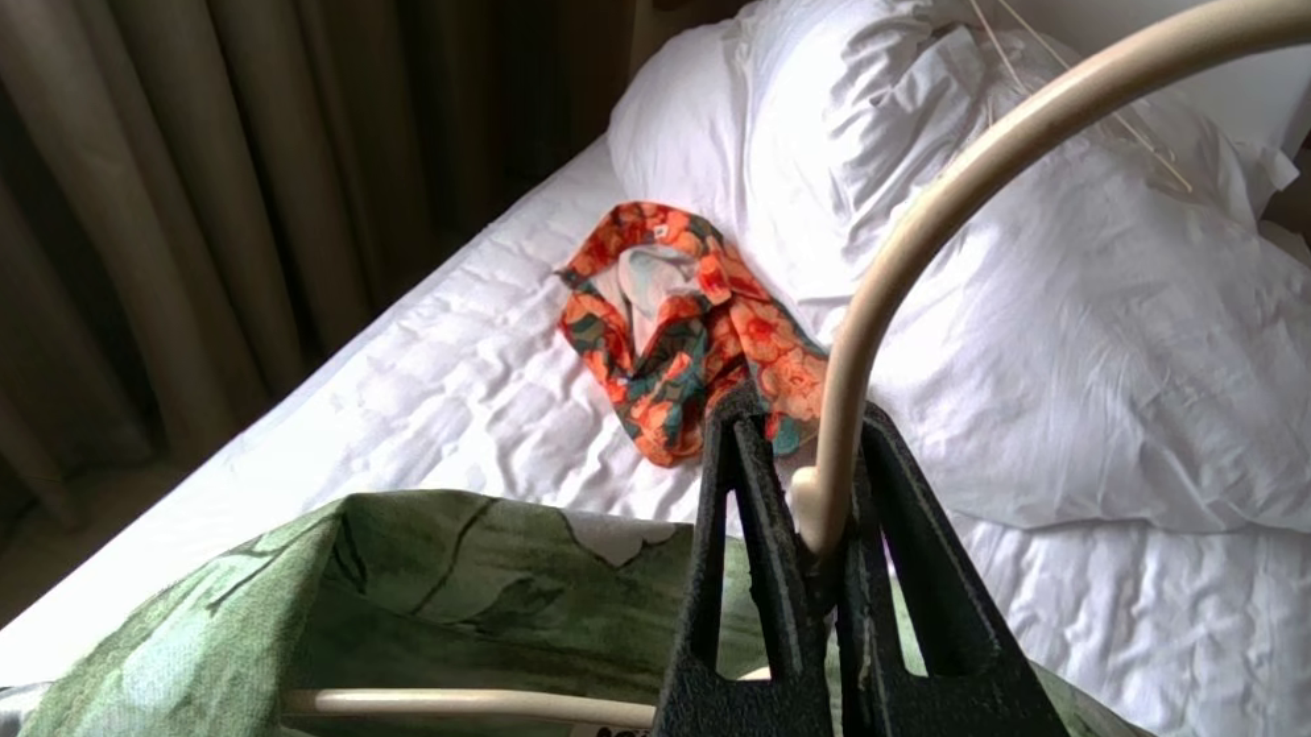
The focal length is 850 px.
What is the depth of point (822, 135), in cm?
93.0
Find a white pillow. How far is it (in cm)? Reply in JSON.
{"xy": [1079, 339], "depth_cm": 88.3}
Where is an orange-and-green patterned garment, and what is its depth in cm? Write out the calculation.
Position in the image: (683, 326)
Opposite edges: (612, 407), (760, 282)
Size in pixels = sqrt((760 - 612)^2 + (407 - 282)^2) = 194 px
Actual size: about 23.0 cm
Distance from the camera = focal length * actual size / size in pixels = 850 * 23.0 / 194 = 100.8 cm
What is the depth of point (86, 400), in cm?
139.1
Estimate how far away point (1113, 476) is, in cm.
91.2
